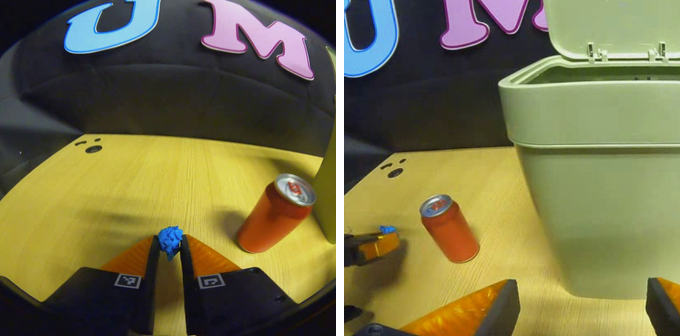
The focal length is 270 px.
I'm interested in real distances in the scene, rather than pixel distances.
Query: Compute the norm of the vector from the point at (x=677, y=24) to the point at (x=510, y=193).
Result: 27.7 cm.
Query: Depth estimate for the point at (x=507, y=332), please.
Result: 10.8 cm.
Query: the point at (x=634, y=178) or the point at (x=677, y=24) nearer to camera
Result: The point at (x=634, y=178).
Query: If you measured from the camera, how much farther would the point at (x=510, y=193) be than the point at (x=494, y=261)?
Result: 9.1 cm.
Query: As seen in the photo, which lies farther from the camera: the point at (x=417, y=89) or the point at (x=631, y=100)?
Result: The point at (x=417, y=89).
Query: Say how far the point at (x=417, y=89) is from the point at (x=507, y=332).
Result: 39.7 cm.
